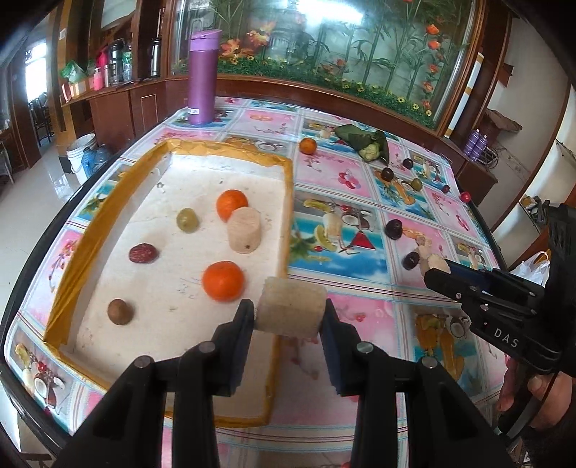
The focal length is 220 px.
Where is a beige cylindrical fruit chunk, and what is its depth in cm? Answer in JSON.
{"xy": [290, 310], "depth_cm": 10.7}
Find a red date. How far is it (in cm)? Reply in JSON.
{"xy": [143, 254], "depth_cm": 17.8}
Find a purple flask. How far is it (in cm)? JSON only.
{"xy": [202, 77], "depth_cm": 32.2}
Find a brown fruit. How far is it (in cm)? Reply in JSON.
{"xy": [120, 311], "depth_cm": 13.6}
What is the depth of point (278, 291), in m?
0.113
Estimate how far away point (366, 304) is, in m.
0.206
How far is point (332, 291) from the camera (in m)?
0.209
